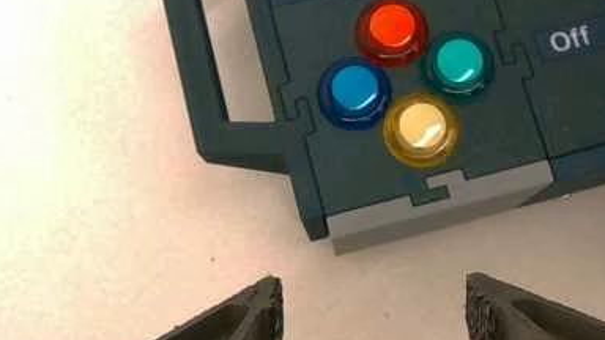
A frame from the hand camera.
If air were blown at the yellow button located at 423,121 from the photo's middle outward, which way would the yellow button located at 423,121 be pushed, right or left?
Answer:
right
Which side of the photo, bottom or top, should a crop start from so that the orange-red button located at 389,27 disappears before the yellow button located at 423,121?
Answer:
top
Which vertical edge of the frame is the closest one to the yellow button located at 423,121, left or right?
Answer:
right
